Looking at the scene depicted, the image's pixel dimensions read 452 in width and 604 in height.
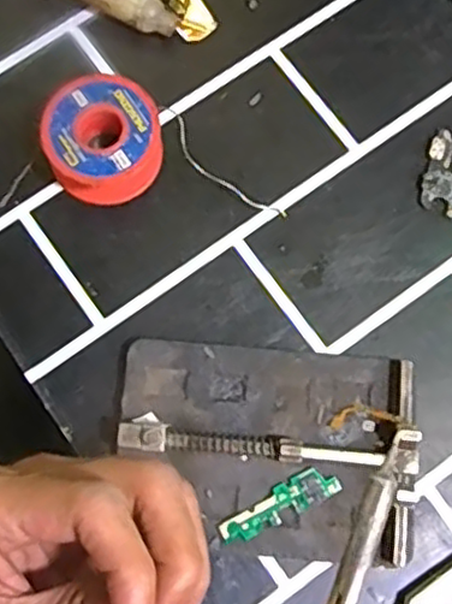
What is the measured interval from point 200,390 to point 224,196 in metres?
0.095

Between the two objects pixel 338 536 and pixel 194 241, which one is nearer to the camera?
pixel 338 536

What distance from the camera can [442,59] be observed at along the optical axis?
0.389 m

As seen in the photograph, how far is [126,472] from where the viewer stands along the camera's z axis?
23.4 centimetres

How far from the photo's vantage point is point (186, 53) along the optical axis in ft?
1.253

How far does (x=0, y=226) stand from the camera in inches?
13.97

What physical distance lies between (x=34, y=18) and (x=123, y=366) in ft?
0.609

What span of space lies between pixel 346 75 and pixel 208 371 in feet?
0.552

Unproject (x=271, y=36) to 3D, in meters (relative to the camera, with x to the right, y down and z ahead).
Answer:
(0.023, -0.136, 0.388)

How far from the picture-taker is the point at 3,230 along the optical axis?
35.4 centimetres

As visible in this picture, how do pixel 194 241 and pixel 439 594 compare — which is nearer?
pixel 439 594

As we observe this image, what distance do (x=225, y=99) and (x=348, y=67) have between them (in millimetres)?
65

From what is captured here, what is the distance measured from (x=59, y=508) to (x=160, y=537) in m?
0.032

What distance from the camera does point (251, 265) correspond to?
1.172 ft

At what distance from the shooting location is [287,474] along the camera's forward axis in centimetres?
32.6

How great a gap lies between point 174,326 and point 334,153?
11.7cm

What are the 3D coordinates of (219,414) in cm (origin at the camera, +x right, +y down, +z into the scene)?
(-0.3, 5.0, 33.3)

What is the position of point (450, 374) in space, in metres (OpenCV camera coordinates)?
(0.102, 0.033, 0.351)

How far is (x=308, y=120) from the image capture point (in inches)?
14.91

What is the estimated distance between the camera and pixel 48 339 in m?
0.344
